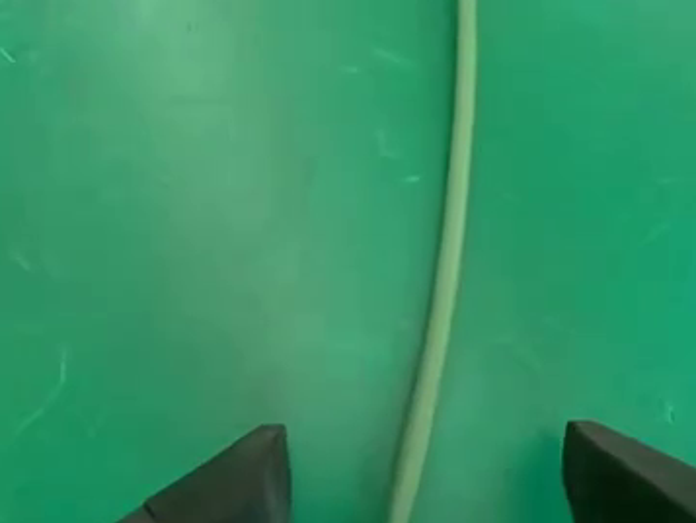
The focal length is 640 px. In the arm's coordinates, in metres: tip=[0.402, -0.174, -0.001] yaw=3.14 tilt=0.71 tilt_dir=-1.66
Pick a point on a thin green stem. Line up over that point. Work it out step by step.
Thin green stem: at (429, 352)
Going straight down, the gripper lands at: (421, 460)
Error right in the image ≈ 0.000 m
Error up in the image ≈ 0.016 m
Image right, in the arm's axes = (cos(yaw), sin(yaw)) = (cos(3.14), sin(3.14)) = (-1.000, 0.002)
Image up, in the arm's axes = (-sin(yaw), cos(yaw)) = (-0.002, -1.000)
Move = error right × image right + error up × image up = 0.000 × (-1.000, 0.002) + 0.016 × (-0.002, -1.000) = (0.000, -0.016) m
Goal = tip + move = (0.402, -0.174) + (0.000, -0.016) = (0.402, -0.190) m
Length of the move = √(0.000² + (-0.016)²) = 0.016 m
Lined up before moving (within 0.02 m)? 0.016 < 0.02, so yes
